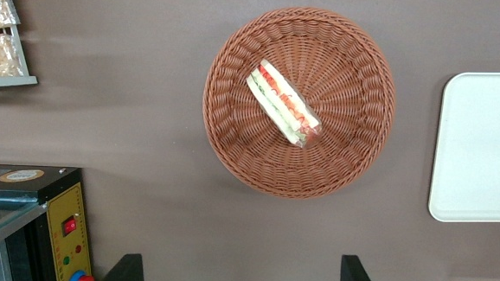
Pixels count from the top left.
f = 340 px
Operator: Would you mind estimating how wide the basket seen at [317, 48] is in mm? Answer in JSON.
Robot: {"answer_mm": 291}
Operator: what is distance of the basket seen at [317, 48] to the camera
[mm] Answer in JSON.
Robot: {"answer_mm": 532}
